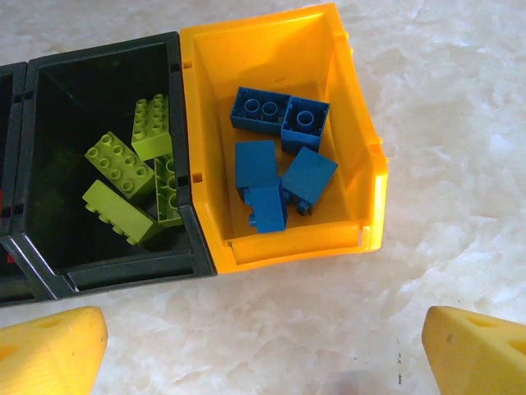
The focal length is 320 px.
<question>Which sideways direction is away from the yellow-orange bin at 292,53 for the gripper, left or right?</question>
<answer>Left</answer>
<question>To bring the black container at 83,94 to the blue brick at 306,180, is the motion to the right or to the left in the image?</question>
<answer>Right</answer>
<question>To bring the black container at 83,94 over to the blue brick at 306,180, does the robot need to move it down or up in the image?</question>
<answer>Down</answer>
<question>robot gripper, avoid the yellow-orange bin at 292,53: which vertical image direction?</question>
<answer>Down</answer>
